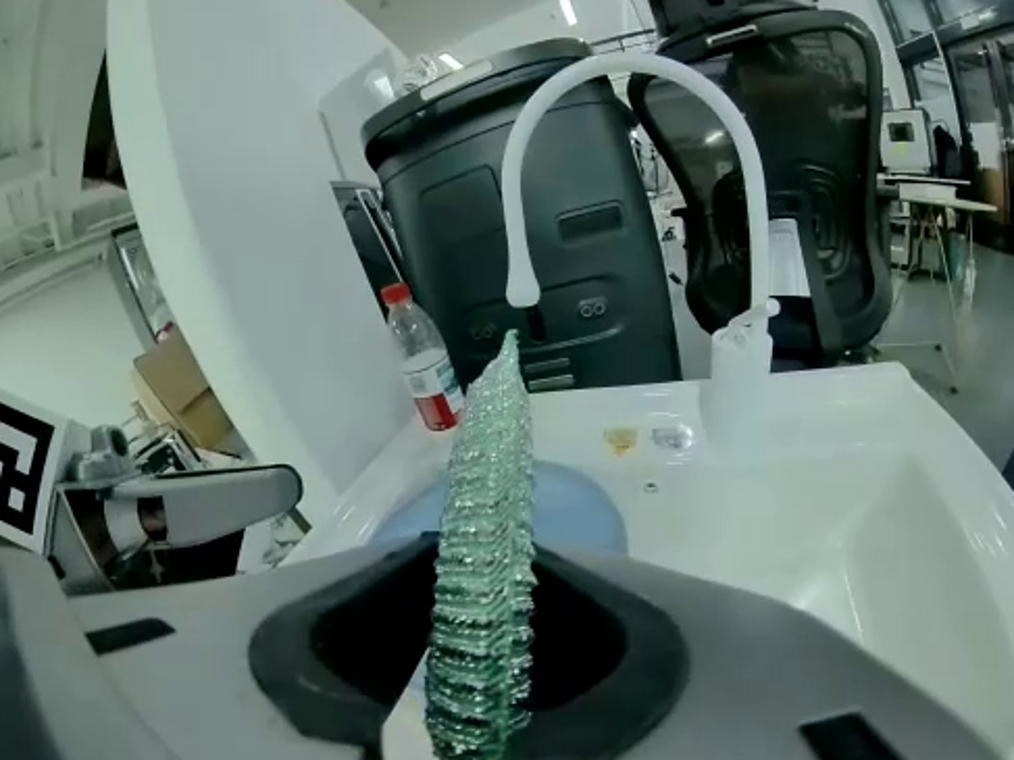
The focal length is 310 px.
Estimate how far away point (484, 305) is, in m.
0.638
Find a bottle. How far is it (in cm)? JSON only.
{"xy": [427, 369], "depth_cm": 37.1}
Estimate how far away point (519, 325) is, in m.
0.634
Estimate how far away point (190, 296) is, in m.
0.340
